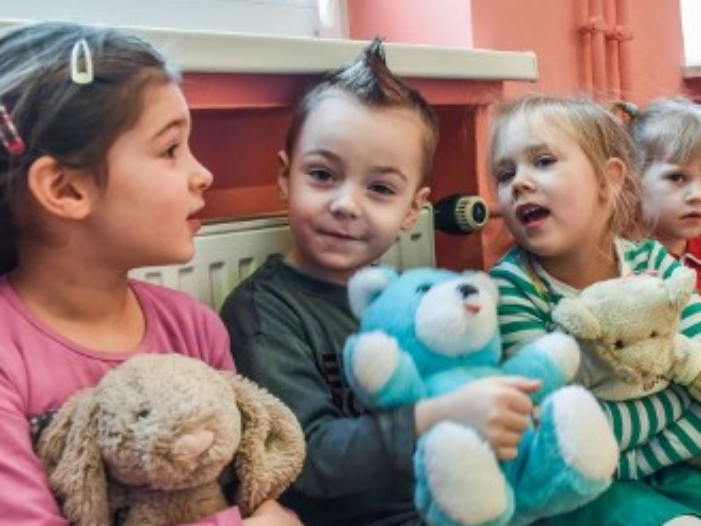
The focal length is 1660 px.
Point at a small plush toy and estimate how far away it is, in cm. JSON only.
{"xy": [454, 356], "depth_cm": 169.5}
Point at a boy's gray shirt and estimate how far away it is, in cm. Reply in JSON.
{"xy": [329, 409], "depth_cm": 173.0}
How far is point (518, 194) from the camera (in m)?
1.957
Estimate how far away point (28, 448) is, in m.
1.509
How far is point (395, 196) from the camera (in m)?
1.863
